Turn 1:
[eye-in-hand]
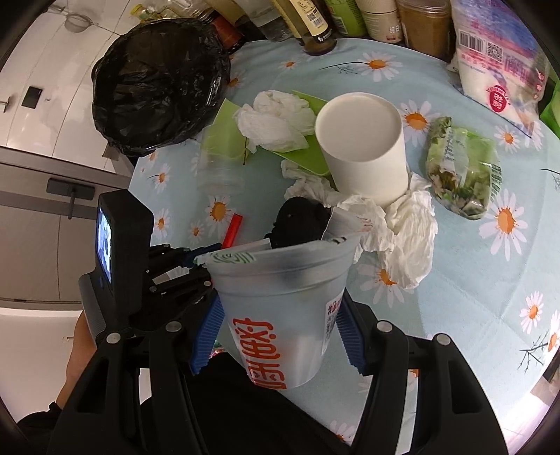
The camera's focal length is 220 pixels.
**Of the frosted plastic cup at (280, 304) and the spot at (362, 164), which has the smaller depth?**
Looks like the frosted plastic cup at (280, 304).

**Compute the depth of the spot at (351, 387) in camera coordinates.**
I'd estimate 16.7 centimetres.

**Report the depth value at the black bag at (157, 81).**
About 31.9 centimetres.

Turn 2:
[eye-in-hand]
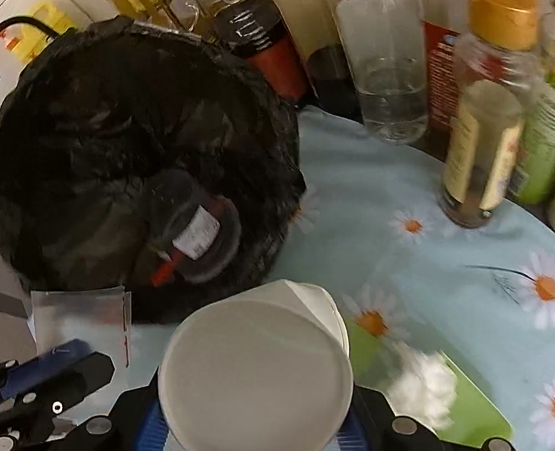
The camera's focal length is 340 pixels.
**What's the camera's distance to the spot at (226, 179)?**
I'd say 33.5 centimetres.

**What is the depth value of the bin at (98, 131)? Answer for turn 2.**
Looks like 29.8 centimetres.

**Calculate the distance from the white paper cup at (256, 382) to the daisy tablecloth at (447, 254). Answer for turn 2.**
Around 22.3 centimetres.

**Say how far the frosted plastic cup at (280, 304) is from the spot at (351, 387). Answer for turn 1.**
My estimate is 17.1 centimetres.

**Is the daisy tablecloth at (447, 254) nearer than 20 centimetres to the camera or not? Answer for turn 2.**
no

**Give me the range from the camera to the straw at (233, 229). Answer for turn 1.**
I'd say 25.0 centimetres.

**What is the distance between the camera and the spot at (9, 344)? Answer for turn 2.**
Estimated at 85.2 centimetres.

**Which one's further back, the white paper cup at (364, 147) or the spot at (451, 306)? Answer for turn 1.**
the spot at (451, 306)

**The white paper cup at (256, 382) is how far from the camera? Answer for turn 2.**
Around 8.4 centimetres.

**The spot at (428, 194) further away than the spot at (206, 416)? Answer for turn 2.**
yes

